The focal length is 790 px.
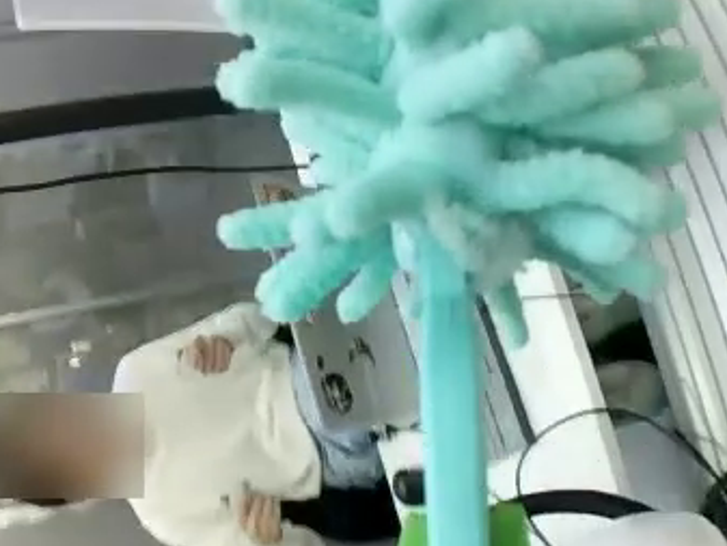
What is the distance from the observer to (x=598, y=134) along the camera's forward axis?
11.7cm

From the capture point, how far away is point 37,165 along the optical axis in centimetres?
250.8

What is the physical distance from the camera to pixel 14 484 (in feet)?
5.069

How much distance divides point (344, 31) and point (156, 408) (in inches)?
61.02

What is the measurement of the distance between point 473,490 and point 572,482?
0.695 m

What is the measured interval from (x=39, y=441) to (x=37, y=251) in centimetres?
104.7

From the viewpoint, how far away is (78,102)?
406 millimetres

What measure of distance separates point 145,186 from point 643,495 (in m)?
2.204

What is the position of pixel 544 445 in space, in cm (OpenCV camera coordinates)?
(19.2, 18.0, 79.8)

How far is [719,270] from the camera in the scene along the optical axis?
67.5 cm

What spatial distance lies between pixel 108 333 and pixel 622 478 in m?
2.020

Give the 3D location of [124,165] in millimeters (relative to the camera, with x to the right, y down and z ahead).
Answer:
(-823, -382, 2615)

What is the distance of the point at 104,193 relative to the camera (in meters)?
2.558

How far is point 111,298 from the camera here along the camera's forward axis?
2.456 m

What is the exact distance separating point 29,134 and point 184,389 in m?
1.265

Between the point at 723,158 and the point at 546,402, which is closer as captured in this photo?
the point at 723,158

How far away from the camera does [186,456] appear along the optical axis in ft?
5.157

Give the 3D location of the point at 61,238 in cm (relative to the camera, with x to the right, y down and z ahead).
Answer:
(-99.2, -12.6, 246.0)

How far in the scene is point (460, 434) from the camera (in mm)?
120
